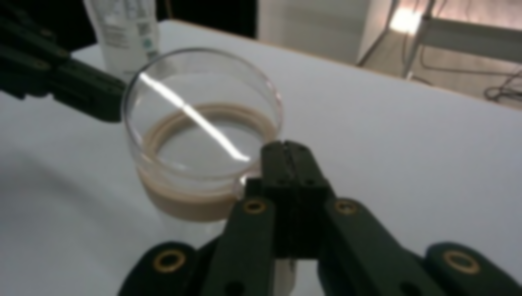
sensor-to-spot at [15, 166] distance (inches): 10
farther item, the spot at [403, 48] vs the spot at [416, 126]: spot at [403, 48]
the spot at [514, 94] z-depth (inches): 62
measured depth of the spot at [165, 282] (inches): 2
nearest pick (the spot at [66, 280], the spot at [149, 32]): spot at [66, 280]
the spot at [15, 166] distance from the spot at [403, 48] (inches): 92
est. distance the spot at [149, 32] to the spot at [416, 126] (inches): 14
